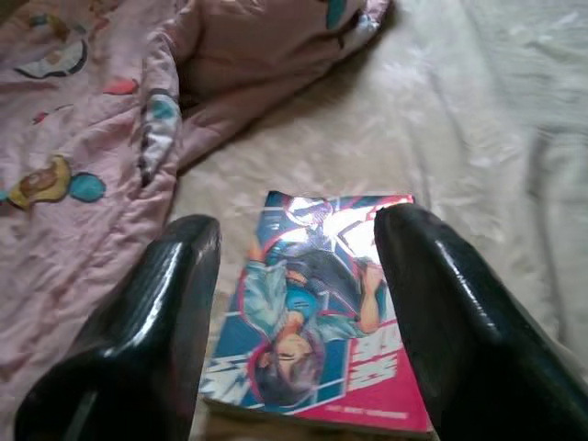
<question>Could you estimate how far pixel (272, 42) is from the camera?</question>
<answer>52.0 cm</answer>
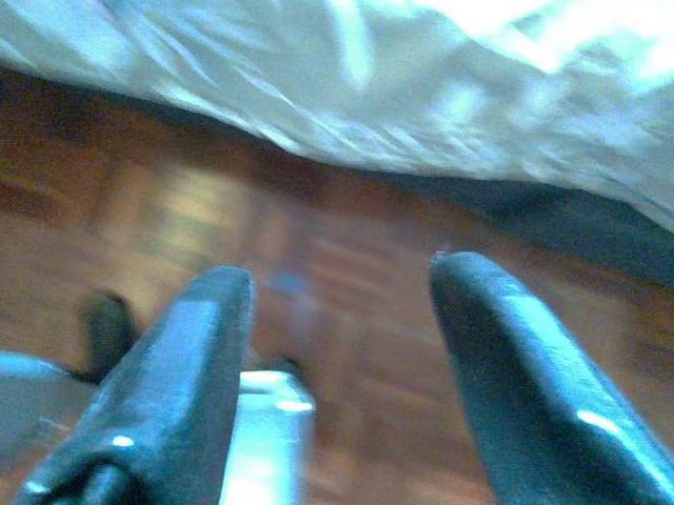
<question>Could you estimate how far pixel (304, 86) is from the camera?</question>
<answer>35.8 cm</answer>
